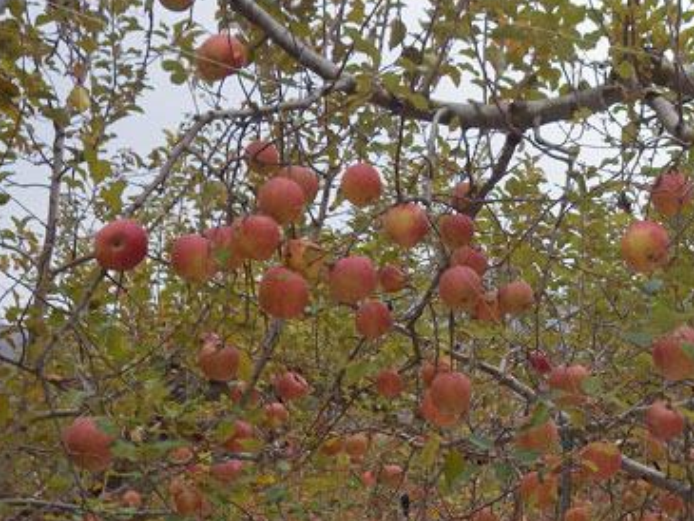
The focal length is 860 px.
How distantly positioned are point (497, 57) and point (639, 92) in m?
0.40

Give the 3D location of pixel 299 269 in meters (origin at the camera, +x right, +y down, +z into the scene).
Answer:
(-0.10, 0.02, 2.04)

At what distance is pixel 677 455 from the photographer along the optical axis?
11.1ft

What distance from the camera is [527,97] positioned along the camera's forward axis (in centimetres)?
280

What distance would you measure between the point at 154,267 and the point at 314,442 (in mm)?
3338

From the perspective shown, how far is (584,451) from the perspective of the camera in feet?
6.66

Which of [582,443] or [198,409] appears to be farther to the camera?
[198,409]

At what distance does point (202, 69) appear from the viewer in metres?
2.37

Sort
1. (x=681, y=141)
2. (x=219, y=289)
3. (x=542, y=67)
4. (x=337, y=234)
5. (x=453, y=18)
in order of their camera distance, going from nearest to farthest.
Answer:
(x=681, y=141), (x=453, y=18), (x=542, y=67), (x=219, y=289), (x=337, y=234)

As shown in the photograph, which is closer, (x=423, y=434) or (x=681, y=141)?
(x=681, y=141)

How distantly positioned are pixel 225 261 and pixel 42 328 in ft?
4.11

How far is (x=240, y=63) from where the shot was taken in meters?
2.35

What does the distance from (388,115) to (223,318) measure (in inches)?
38.0

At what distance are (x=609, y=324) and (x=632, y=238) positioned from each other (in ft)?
3.95

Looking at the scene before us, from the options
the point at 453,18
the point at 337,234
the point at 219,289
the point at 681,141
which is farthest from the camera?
the point at 337,234

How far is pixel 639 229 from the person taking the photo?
1947 mm

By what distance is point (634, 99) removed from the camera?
6.59 feet

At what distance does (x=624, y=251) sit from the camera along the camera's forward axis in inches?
77.5

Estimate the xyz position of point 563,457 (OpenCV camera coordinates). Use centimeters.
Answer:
(57, 52, 219)

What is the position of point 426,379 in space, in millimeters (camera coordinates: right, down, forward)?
(195, 287, 2075)

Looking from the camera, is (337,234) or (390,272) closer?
(390,272)

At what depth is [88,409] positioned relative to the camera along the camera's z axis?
8.95ft

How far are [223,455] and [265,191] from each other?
1.95 meters
